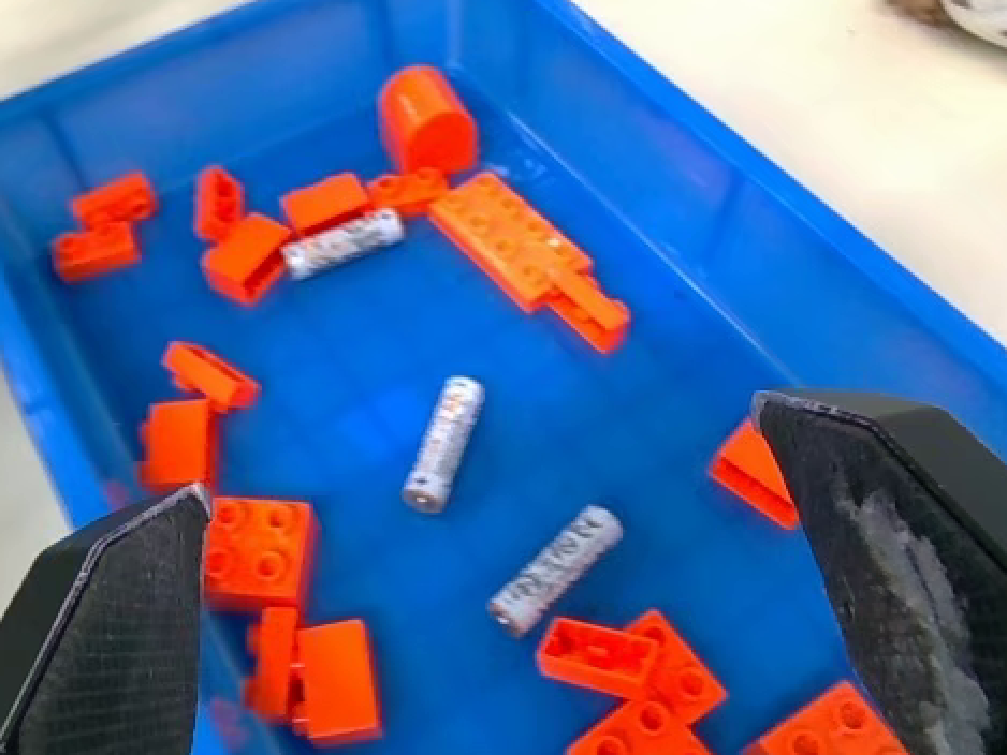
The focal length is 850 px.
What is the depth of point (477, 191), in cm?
31.4
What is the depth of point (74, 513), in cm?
21.3
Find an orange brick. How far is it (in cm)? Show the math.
Location: (260, 539)
Endpoints: (261, 500), (261, 608)
Span in pixels = 608 − 500 = 108 px
Real span ≈ 3.2 cm
Depth = focal length × real span / span in pixels = 850 × 3.2 / 108 = 25.2 cm
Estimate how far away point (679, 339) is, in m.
0.284
